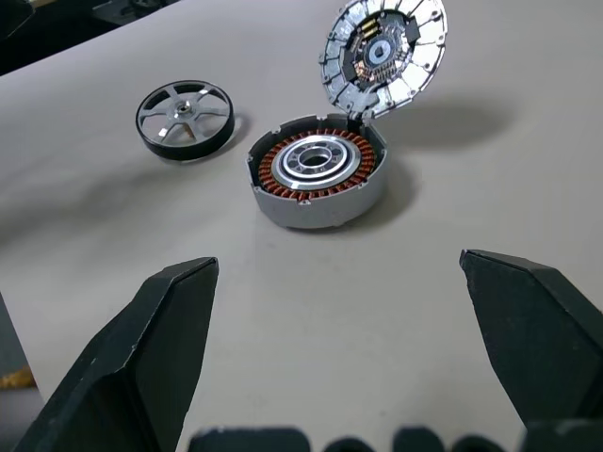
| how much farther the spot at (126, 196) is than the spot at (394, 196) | 2 inches |
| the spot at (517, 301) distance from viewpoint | 3 inches |
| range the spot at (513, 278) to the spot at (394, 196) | 6 inches |
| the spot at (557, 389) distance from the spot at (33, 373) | 9 inches |
